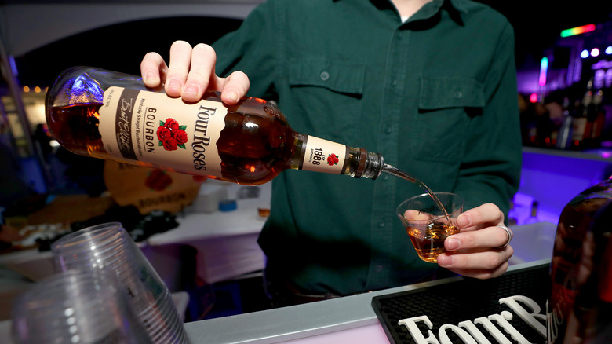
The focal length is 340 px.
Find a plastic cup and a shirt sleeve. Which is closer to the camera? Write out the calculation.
Plastic cup: pixel (430, 222), depth ≈ 31.4 cm
Shirt sleeve: pixel (494, 136), depth ≈ 48.0 cm
Comparison: 31.4 < 48.0
Closer: plastic cup
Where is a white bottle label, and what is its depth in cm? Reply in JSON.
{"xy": [162, 130], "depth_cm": 27.1}
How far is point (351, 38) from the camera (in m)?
0.46
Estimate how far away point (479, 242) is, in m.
0.29
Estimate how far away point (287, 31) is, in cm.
46.2
